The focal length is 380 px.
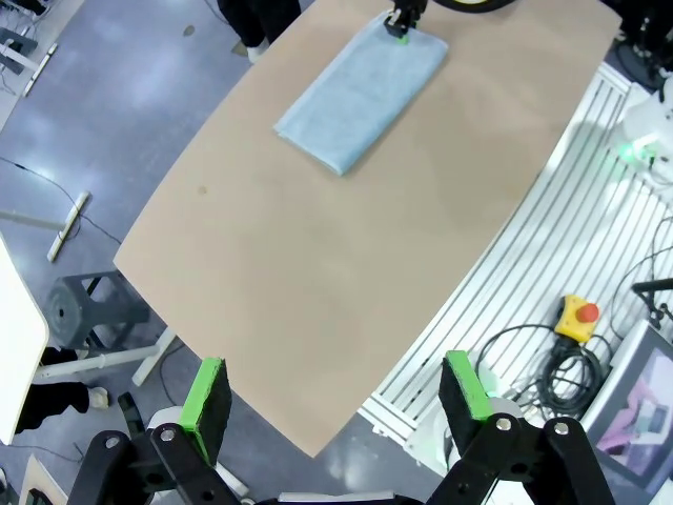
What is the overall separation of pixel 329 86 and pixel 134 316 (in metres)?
1.478

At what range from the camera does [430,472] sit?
1.438 metres

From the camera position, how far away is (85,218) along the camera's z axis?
1.868m

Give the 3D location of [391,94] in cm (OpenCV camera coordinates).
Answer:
(10.6, -31.2, 67.1)

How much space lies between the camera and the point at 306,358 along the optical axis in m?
0.658

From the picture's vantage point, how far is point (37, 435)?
1.864 m

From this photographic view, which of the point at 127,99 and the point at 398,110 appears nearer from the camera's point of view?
the point at 398,110

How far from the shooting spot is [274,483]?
156.2cm

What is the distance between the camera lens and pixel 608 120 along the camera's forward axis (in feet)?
2.336

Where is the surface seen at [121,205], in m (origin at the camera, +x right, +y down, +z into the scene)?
(-1.148, -0.290, 1.816)

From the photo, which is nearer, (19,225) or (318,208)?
(318,208)

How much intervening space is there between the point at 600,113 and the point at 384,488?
5.299ft

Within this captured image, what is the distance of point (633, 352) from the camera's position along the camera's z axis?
1.984ft

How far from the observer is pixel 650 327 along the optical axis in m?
0.601

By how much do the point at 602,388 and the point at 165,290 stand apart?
93.0 centimetres

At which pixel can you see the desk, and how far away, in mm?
(346, 273), 659 mm

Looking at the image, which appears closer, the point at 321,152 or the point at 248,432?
the point at 321,152

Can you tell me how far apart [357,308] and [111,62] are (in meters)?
2.421
